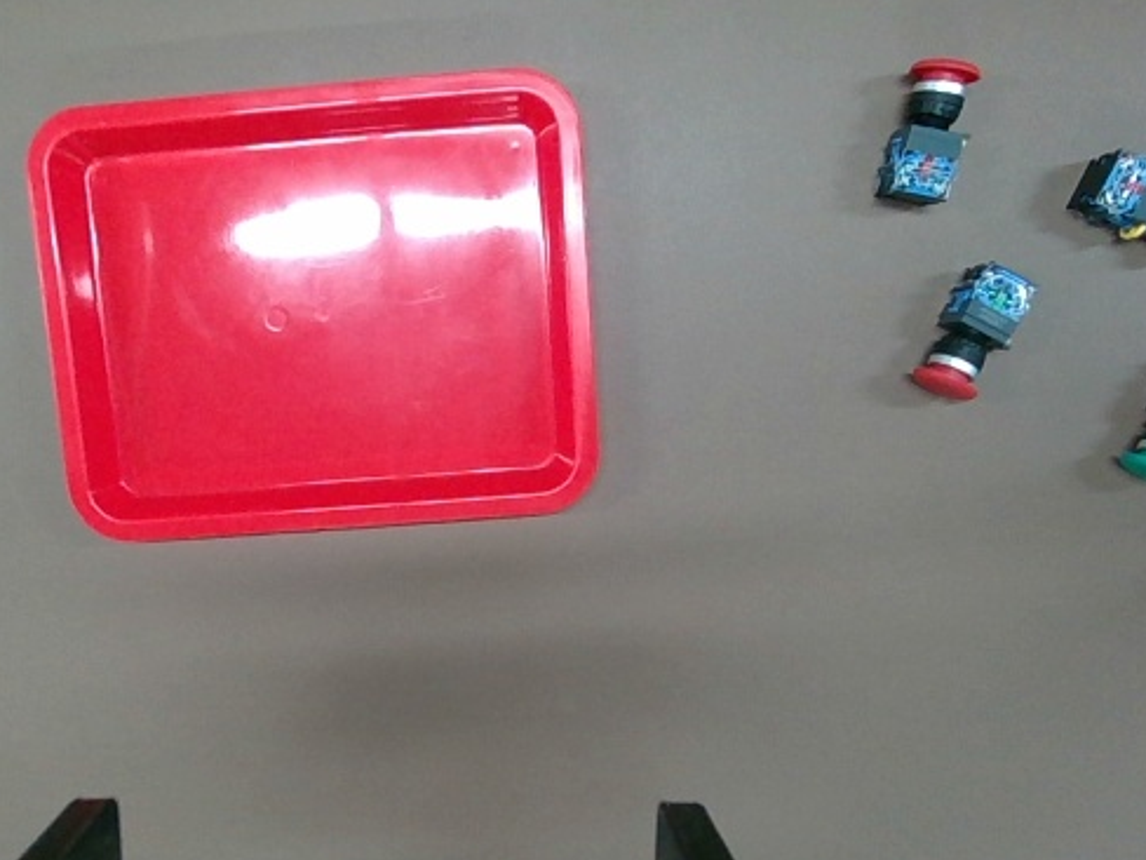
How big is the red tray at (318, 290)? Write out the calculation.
True size: about 33.0 cm
Edges: (47, 326), (586, 287)
Size in the image = sqrt((586 - 47)^2 + (326 - 287)^2) = 540 px
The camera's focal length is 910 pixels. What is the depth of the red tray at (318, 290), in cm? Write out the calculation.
Depth = focal length * true size / size in the image = 910 * 33.0 / 540 = 55.6 cm
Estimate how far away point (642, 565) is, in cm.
60.7
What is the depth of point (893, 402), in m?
0.587
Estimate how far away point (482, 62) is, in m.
0.558
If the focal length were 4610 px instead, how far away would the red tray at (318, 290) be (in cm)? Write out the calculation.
Depth = focal length * true size / size in the image = 4610 * 33.0 / 540 = 281.7 cm
